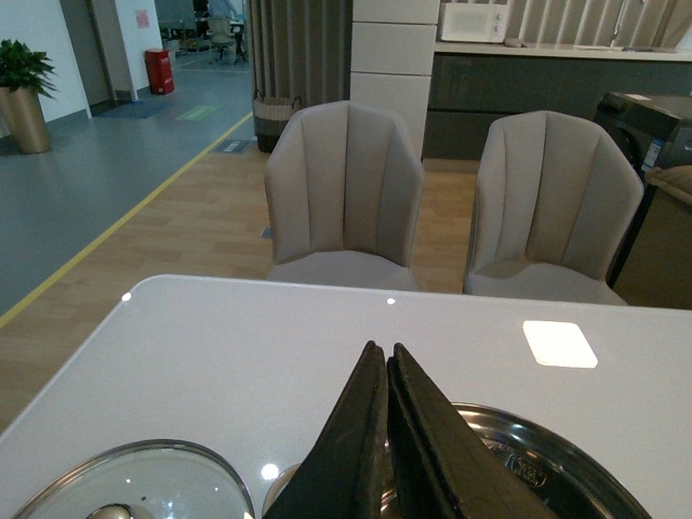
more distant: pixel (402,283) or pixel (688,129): pixel (688,129)
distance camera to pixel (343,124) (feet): 4.3
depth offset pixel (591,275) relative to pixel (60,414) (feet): 2.8
